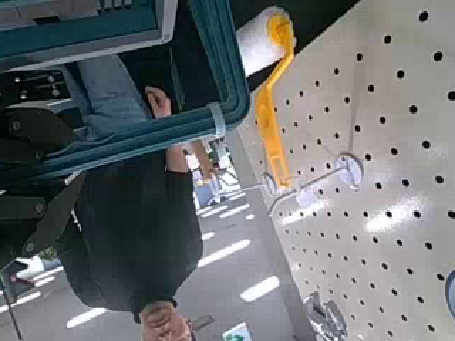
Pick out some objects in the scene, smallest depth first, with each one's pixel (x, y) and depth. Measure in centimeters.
1. yellow paint roller: [280, 39]; 25.1 cm
2. metal pegboard hook: [349, 168]; 31.1 cm
3. metal pegboard hook: [268, 182]; 47.5 cm

